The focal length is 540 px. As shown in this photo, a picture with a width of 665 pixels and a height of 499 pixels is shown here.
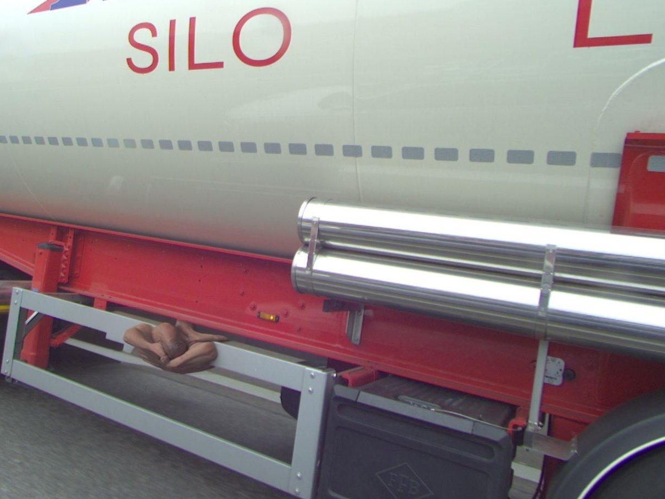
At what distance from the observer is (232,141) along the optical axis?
8.14ft

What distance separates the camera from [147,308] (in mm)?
3094

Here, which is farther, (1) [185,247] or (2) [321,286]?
(1) [185,247]

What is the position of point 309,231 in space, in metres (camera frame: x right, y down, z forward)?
(-0.12, -0.09, 2.68)

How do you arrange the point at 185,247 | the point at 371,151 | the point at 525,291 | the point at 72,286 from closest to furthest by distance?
the point at 371,151 < the point at 185,247 < the point at 525,291 < the point at 72,286

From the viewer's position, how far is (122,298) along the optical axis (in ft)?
9.94

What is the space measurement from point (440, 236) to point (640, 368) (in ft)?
5.93

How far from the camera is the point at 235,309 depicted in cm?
296

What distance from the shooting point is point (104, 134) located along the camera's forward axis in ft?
9.18

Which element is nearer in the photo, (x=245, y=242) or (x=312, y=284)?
(x=312, y=284)

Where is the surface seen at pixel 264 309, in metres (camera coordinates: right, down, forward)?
(-0.37, 0.31, 2.88)

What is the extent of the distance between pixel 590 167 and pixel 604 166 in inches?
3.0

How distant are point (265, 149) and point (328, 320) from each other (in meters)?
0.88

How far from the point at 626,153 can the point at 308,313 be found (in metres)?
1.52

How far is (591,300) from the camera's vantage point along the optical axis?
11.8 feet

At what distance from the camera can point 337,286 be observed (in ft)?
8.86

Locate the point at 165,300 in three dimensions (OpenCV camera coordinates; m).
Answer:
(-1.00, 0.30, 3.17)

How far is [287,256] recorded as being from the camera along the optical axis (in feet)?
9.60

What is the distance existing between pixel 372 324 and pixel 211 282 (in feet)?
3.20

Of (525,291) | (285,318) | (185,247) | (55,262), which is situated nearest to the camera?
(285,318)

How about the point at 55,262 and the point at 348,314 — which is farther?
the point at 55,262

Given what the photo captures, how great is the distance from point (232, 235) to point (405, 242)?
3.36 ft

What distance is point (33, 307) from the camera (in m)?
3.45
